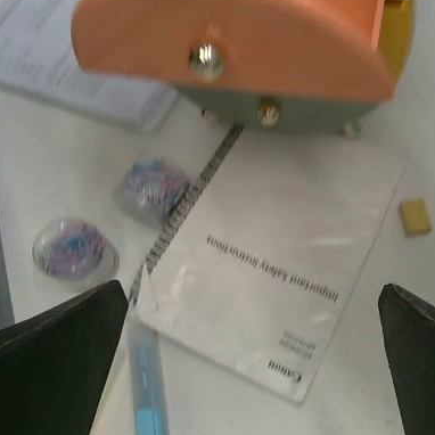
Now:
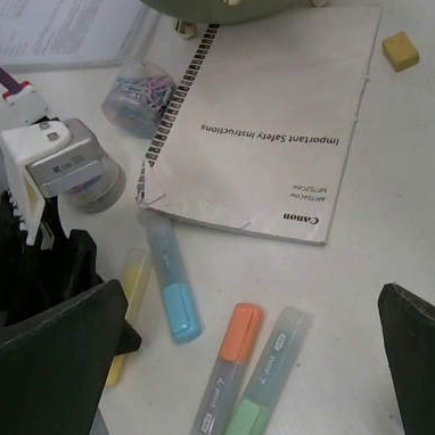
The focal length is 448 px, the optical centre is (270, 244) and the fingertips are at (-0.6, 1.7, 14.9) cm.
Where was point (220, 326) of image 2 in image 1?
out of view
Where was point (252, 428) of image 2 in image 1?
out of view
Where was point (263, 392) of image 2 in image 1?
out of view
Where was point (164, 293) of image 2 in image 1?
[137, 412]
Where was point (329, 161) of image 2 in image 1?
[324, 315]
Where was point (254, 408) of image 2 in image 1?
out of view
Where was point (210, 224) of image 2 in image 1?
[195, 351]
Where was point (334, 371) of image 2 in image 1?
out of view
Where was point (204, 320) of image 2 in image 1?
out of view
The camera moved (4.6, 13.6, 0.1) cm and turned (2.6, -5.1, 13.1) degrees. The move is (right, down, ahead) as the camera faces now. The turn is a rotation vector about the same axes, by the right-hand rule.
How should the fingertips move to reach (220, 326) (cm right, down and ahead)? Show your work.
Same point in image 1: out of view, so can't triangulate
Estimated depth ≈ 35.6 cm
Right of the camera = (x - centre x) · depth / focal length = (220 - 270) · 35.6 / 448 = -4.0 cm
Down from the camera = (y - centre y) · depth / focal length = (326 - 244) · 35.6 / 448 = 6.5 cm
From the fingertips = (right, down, depth) - fingertips = (-4.0, 6.5, 35.6) - (-0.6, 1.7, 14.9) = (-3.4, 4.8, 20.7) cm
Would closing now pinch that exact spot? no
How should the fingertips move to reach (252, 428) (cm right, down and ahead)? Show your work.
Same point in image 1: out of view, so can't triangulate
Estimated depth ≈ 30.7 cm
Right of the camera = (x - centre x) · depth / focal length = (252 - 270) · 30.7 / 448 = -1.2 cm
Down from the camera = (y - centre y) · depth / focal length = (428 - 244) · 30.7 / 448 = 12.6 cm
From the fingertips = (right, down, depth) - fingertips = (-1.2, 12.6, 30.7) - (-0.6, 1.7, 14.9) = (-0.6, 10.9, 15.8) cm
Would closing now pinch that exact spot? no
